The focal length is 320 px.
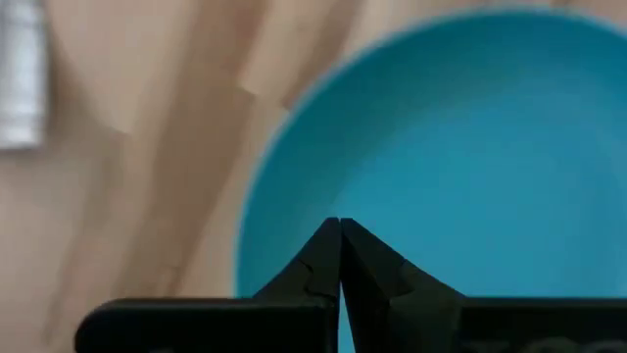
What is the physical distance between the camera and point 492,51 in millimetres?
165

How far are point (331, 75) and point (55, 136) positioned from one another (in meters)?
0.15

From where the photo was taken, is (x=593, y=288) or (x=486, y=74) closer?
(x=486, y=74)

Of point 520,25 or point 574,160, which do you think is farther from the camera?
point 574,160

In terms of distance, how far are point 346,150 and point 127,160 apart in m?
0.12

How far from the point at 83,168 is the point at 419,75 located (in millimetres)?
192

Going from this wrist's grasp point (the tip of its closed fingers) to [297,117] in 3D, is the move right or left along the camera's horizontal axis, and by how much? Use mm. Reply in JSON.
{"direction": "left", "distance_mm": 20}

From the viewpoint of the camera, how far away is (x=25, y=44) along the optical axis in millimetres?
157

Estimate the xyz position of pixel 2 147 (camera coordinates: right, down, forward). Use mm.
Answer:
(-152, -15, 153)

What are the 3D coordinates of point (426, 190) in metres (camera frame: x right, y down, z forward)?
(0.064, 0.006, 0.182)

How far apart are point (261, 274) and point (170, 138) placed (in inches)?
3.59

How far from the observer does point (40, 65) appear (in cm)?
16.0

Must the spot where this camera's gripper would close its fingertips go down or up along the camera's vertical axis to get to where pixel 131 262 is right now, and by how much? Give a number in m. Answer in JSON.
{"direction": "down", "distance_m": 0.030}

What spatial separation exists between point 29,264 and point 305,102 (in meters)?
0.19

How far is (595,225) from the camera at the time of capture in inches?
7.34

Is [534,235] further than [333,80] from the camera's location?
Yes

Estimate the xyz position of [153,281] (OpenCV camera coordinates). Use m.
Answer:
(-0.098, 0.061, 0.189)

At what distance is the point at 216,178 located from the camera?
17.9cm

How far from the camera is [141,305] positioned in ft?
0.11

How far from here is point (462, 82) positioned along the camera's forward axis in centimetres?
17.1

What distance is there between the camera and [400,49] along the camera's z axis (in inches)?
6.44

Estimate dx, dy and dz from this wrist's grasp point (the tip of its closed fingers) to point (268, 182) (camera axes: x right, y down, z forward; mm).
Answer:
(-36, -17, 65)

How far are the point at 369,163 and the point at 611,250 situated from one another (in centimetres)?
15.6

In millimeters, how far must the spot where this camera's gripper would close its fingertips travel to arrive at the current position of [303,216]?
73

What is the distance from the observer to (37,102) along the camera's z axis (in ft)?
0.51
